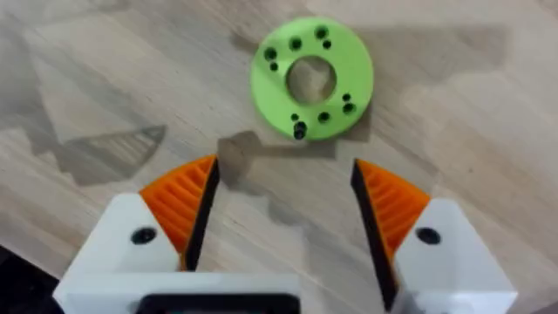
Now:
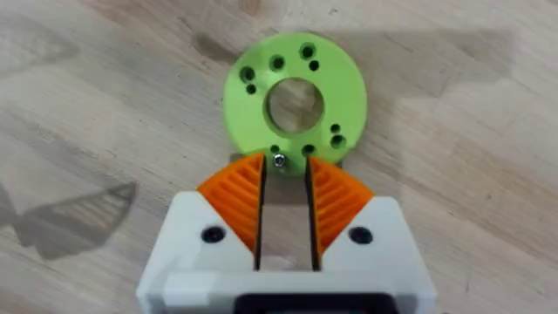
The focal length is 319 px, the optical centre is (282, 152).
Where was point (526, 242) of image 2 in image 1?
[497, 215]
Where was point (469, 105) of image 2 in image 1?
[463, 88]
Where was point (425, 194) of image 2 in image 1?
[415, 163]
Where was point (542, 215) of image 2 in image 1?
[514, 192]
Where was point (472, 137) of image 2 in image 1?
[462, 117]
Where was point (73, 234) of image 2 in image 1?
[106, 166]
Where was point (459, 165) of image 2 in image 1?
[448, 141]
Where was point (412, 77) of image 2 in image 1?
[417, 58]
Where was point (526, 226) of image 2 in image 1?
[499, 201]
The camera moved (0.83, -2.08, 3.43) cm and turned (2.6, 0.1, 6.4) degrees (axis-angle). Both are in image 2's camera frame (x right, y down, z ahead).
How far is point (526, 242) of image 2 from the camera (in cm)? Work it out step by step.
Match in image 1: (497, 215)
Lens distortion: small
Without the rotation = (497, 215) rotated by (-2.6, -0.1, -6.4) degrees = (505, 205)
Parallax in y = 205 - 242 = -37 px
Pixels from centre = 205 - 152 = 53 px
Depth = (focal length × move down - pixels from centre × move ahead) / parallax = (319 × (-2.08) - 53 × 3.43) / (-37) = (-663.52 - 181.79) / (-37) = -845.31 / (-37) = 22.8 cm
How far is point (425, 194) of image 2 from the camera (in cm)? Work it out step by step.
Match in image 1: (415, 163)
Lens distortion: small
Without the rotation = (415, 163) rotated by (-2.6, -0.1, -6.4) degrees = (416, 163)
Parallax in y = 163 - 194 = -31 px
Pixels from centre = 163 - 152 = 11 px
Depth = (focal length × move down - pixels from centre × move ahead) / parallax = (319 × (-2.08) - 11 × 3.43) / (-31) = (-663.52 - 37.73) / (-31) = -701.25 / (-31) = 22.6 cm
